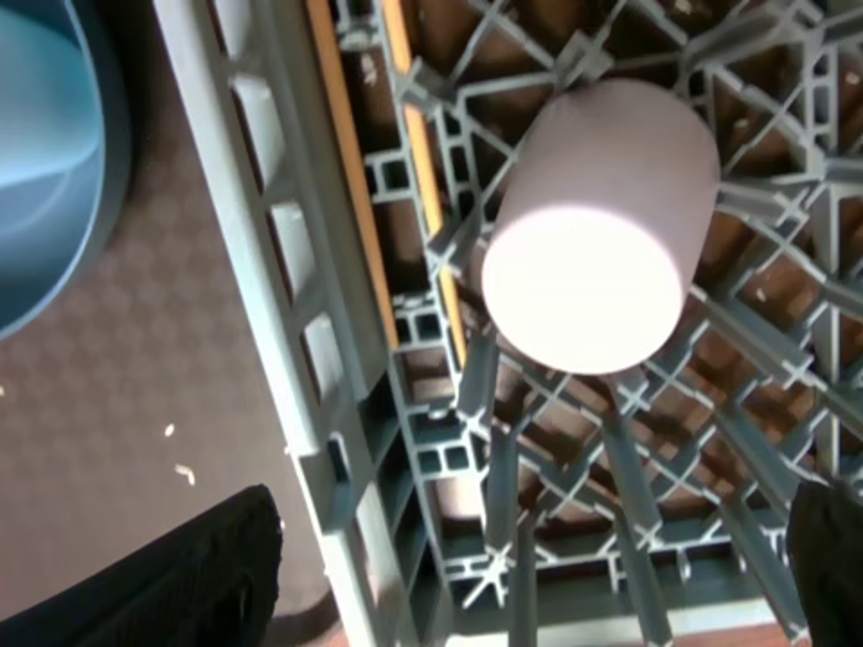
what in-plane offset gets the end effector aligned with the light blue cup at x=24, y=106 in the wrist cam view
Left 17.0 centimetres / up 5.6 centimetres
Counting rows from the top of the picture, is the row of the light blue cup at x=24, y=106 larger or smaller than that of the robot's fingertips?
Smaller
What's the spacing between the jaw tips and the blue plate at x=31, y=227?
28.3 centimetres
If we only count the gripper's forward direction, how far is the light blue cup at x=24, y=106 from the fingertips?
13.6 centimetres
